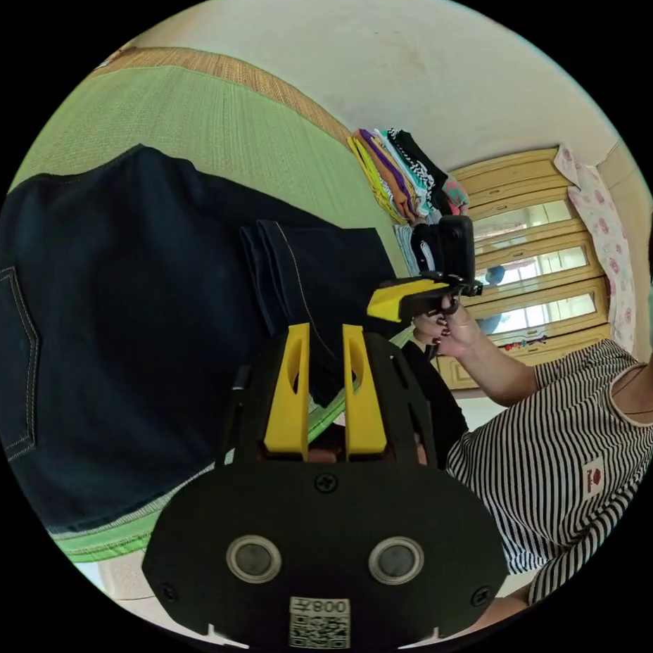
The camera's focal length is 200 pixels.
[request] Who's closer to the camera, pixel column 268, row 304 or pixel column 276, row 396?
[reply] pixel column 276, row 396
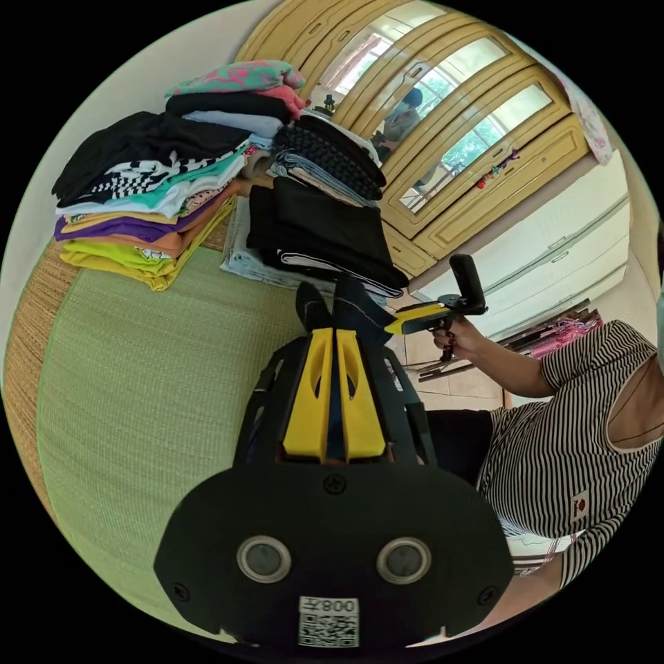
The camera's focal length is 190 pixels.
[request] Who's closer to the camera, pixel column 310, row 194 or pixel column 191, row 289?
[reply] pixel column 191, row 289
